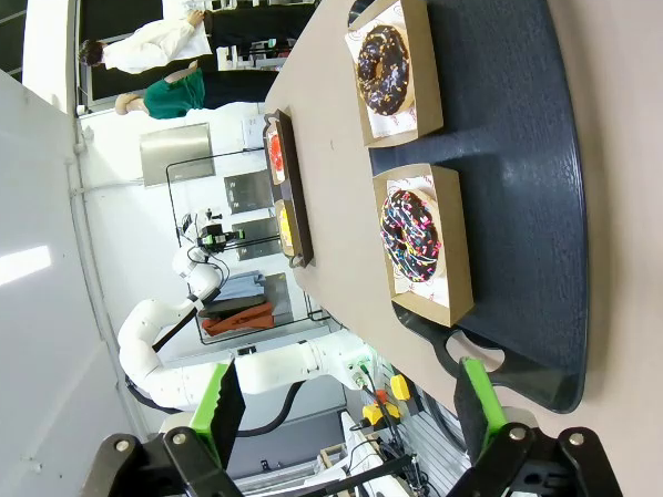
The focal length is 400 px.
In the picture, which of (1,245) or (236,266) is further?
(236,266)

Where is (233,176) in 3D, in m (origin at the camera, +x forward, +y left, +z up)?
(4.317, 1.086, 0.798)

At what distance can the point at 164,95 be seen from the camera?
2599 mm

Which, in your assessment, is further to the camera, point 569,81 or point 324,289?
point 324,289

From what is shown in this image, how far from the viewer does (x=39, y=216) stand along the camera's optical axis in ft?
8.994

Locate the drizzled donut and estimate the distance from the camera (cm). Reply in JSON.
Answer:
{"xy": [410, 233], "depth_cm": 37.4}

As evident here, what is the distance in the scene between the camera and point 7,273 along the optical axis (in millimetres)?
2099

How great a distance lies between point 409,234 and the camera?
1.228 feet

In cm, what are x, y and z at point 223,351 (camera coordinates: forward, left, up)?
(439.5, 124.3, -117.4)

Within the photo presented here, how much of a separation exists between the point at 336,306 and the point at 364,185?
1.145 ft

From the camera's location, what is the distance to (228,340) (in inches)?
174.41

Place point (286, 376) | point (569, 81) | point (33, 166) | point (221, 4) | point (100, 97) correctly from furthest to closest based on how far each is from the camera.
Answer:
1. point (100, 97)
2. point (221, 4)
3. point (33, 166)
4. point (286, 376)
5. point (569, 81)

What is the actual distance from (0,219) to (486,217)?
3004mm

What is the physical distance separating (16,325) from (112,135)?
259.0 centimetres

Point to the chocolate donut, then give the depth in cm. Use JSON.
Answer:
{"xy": [383, 68], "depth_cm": 35.7}

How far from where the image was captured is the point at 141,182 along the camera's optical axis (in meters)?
4.046

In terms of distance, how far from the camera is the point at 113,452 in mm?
80

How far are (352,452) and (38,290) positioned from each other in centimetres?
272.2

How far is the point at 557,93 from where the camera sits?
0.698ft
